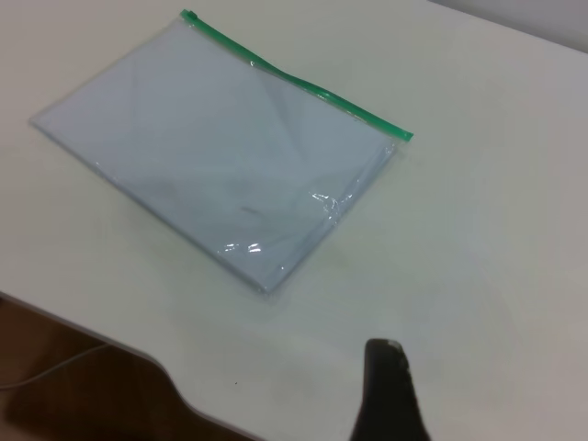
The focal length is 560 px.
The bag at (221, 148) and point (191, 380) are 23.9 centimetres apart.
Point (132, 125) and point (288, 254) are 21.9 centimetres apart.
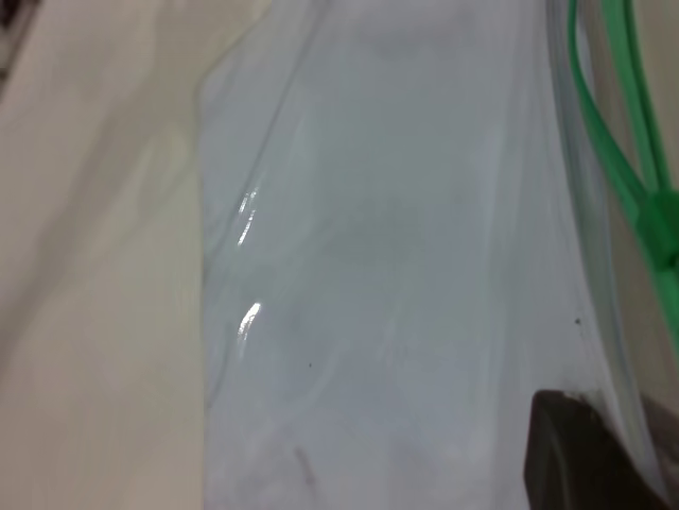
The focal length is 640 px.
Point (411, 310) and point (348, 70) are 12.0 centimetres apart.
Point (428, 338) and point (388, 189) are 6.1 centimetres apart.
